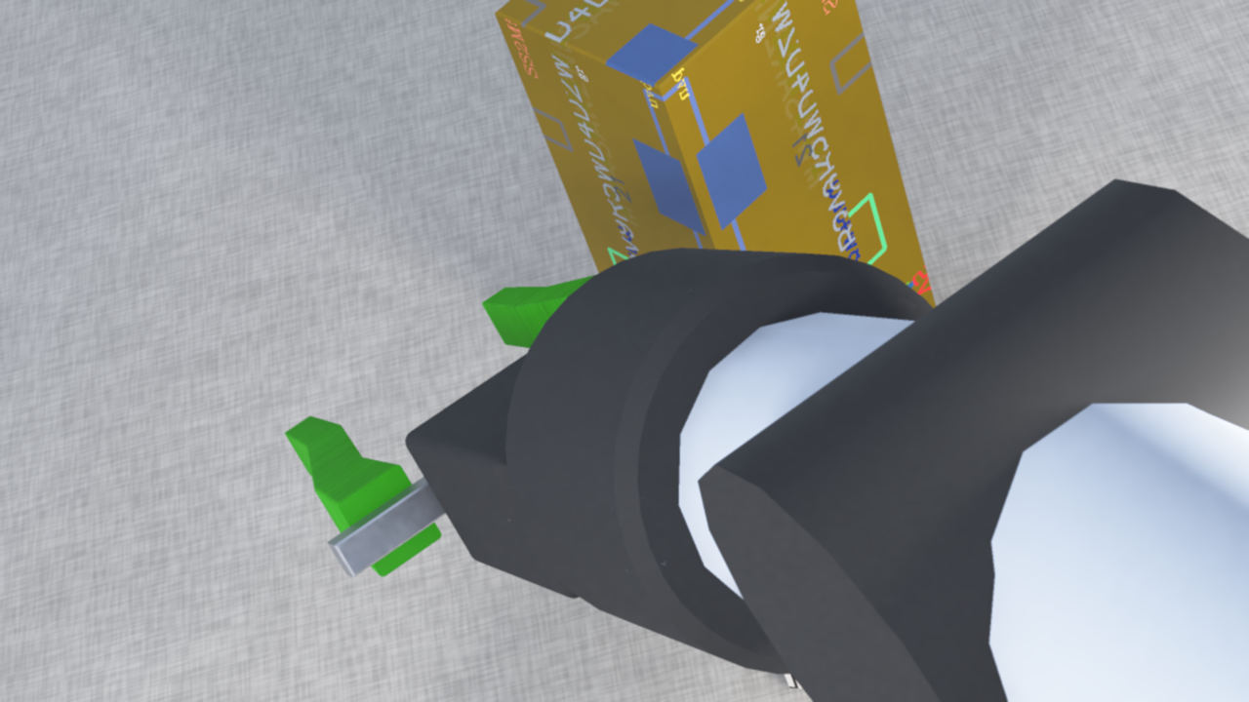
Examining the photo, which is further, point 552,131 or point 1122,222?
point 552,131

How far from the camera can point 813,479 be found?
32.4 cm

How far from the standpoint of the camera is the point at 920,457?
32.1cm

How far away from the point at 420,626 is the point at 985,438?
1.577ft

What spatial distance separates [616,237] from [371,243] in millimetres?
217

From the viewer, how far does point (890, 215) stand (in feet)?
2.388

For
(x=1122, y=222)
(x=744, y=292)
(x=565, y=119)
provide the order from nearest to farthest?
(x=1122, y=222) → (x=744, y=292) → (x=565, y=119)

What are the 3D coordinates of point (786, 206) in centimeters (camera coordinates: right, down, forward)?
(4.7, -4.2, 69.1)

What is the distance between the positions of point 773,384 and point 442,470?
0.122m

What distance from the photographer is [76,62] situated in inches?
41.50

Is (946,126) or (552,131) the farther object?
(946,126)

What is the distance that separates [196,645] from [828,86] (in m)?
0.290

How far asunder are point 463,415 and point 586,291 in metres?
0.057

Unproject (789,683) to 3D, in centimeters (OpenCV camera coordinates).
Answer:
(5.0, 10.0, 72.2)

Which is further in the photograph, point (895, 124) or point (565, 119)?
point (895, 124)

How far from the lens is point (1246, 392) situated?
323 mm

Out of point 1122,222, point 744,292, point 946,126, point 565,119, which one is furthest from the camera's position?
point 946,126

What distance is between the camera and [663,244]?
70.0 cm

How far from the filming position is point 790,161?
2.245 feet

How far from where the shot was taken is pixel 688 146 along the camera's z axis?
2.137 ft

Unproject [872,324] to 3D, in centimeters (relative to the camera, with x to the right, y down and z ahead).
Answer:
(4.0, -0.4, 39.0)

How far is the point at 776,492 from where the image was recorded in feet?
1.062
